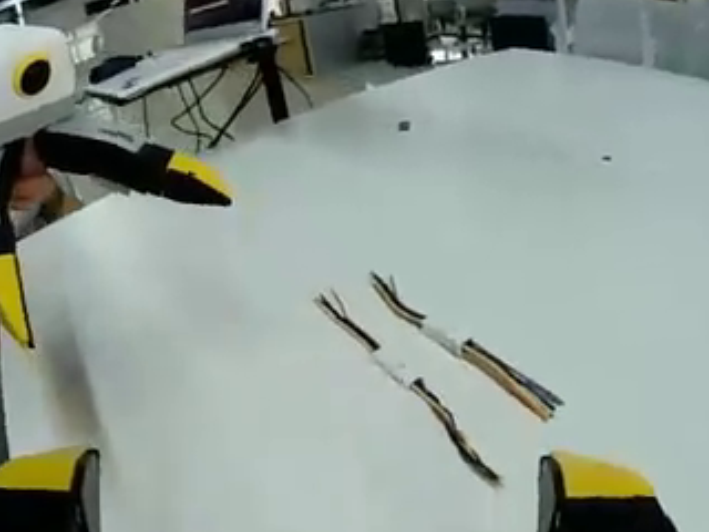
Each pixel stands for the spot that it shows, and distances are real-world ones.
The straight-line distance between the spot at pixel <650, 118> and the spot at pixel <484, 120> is 25.6 cm.
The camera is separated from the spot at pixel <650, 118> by 55.4 cm.
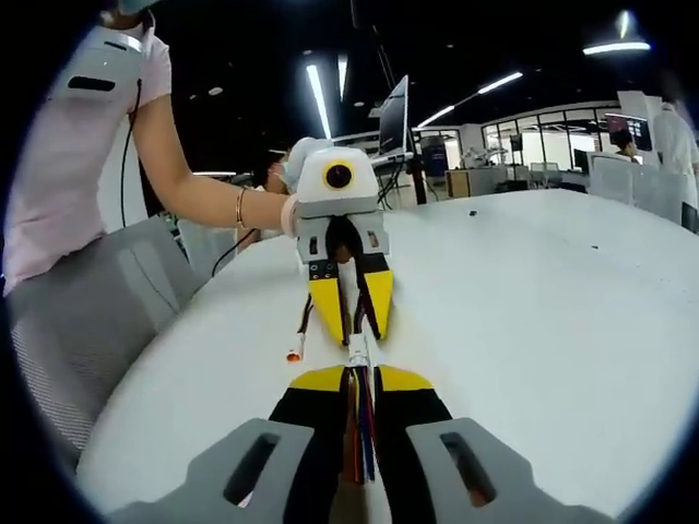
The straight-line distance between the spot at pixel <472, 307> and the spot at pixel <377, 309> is 8.0 cm.
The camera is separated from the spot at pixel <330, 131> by 507.2 cm.
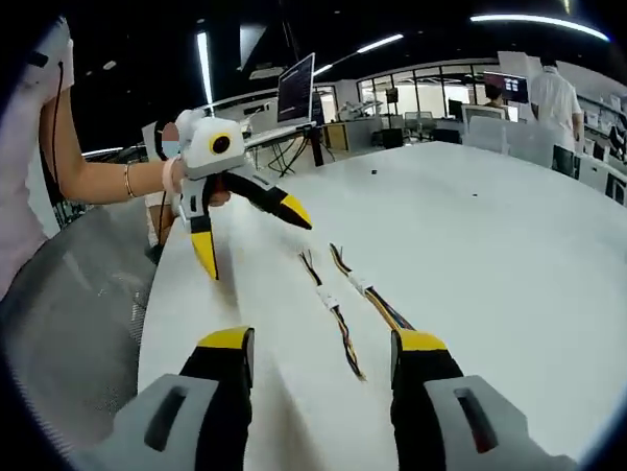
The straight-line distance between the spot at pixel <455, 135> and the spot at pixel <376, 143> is 200.8 cm.
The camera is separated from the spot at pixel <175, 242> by 41.7 cm.
